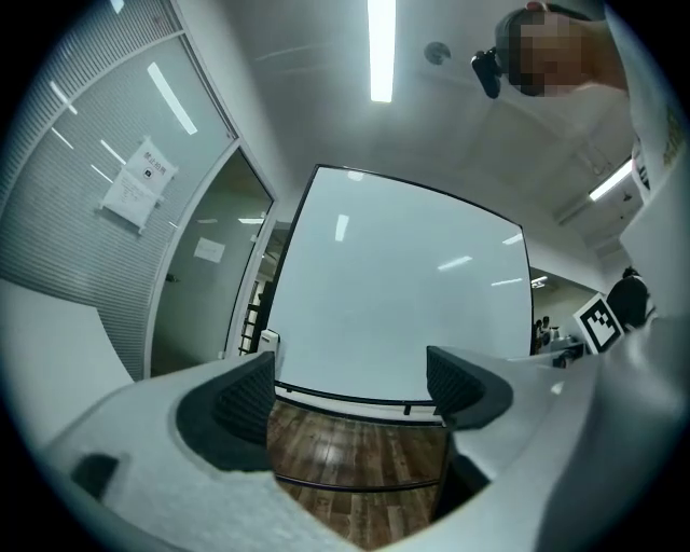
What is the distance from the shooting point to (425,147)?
65.29 inches

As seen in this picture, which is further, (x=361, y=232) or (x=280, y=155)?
(x=280, y=155)

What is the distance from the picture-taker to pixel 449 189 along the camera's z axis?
206.3 cm

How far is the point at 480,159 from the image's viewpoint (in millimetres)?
1522

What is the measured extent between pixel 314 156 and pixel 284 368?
2618 mm

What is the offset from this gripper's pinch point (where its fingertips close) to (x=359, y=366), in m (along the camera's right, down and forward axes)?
(0.029, 0.233, 0.358)

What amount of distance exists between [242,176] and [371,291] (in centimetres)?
178.1

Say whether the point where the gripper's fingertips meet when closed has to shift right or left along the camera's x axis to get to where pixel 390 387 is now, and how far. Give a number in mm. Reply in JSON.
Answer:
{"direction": "right", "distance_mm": 130}

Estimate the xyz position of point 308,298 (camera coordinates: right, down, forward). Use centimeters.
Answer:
(-12.6, 7.7, 51.5)

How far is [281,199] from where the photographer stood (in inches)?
81.47

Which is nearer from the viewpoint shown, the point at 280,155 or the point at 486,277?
the point at 486,277

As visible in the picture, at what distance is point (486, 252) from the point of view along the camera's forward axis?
0.59 m

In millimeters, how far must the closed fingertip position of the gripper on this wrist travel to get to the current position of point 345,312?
405

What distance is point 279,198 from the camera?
6.611 feet

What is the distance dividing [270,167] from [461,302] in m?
2.27

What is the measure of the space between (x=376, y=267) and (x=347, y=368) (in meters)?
0.34

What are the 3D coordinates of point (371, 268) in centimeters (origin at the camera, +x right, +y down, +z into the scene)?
(8.1, -1.9, 54.9)

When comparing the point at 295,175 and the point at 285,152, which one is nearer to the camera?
the point at 285,152

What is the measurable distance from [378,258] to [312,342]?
35.7 centimetres

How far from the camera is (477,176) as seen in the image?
5.686 ft

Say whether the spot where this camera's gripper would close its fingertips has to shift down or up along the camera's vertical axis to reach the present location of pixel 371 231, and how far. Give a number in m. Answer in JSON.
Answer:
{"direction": "up", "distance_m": 0.213}

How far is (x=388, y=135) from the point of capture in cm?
164.7

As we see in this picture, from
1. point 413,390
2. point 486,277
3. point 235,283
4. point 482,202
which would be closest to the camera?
point 413,390

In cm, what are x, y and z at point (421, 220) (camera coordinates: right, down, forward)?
(29.7, -21.9, 61.0)

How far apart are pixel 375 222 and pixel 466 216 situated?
452mm

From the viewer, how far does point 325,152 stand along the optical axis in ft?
6.55

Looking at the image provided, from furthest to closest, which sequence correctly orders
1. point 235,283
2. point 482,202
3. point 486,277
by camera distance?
point 482,202 > point 235,283 > point 486,277
